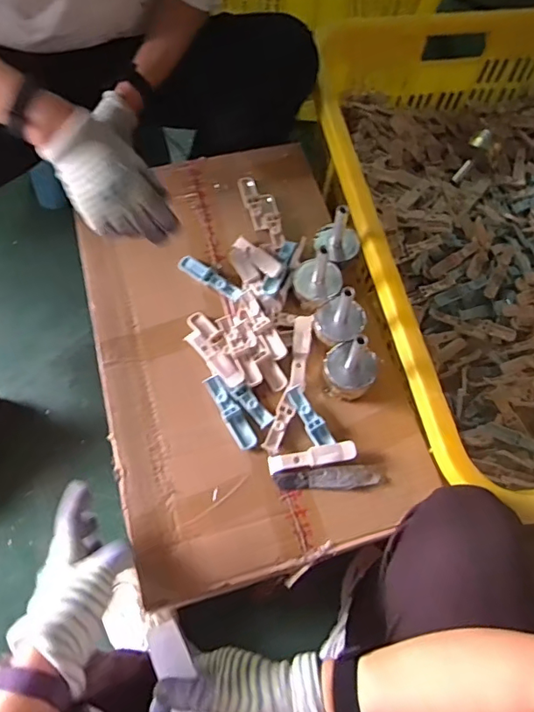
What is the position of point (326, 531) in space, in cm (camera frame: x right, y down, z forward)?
(6.5, 19.3, 57.3)

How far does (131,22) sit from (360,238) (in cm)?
50.7

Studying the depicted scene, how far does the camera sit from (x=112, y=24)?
30.80 inches

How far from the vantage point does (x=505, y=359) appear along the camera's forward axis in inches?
33.62

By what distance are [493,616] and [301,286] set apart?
0.399 m

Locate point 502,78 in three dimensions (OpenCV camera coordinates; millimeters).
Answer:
(436, -513, 961)

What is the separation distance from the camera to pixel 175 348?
2.113ft

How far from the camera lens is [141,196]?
591 mm

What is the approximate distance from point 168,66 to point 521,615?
820mm

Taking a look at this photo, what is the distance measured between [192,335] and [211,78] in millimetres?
417

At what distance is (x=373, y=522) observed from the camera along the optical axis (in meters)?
0.578

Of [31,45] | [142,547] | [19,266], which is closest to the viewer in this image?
[142,547]

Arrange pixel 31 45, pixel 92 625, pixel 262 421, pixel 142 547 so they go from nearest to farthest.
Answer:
1. pixel 92 625
2. pixel 142 547
3. pixel 262 421
4. pixel 31 45

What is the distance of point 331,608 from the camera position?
0.854 m

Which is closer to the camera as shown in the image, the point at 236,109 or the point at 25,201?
the point at 236,109

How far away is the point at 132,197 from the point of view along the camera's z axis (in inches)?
23.06

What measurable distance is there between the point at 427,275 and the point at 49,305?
2.359 ft

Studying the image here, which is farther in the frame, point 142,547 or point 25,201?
point 25,201

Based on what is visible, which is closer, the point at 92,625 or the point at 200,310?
the point at 92,625

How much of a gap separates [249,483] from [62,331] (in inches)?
23.27

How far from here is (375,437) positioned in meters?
0.613

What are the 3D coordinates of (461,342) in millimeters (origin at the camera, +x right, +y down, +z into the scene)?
(310, -22, 829)

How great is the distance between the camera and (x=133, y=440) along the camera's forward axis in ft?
1.957
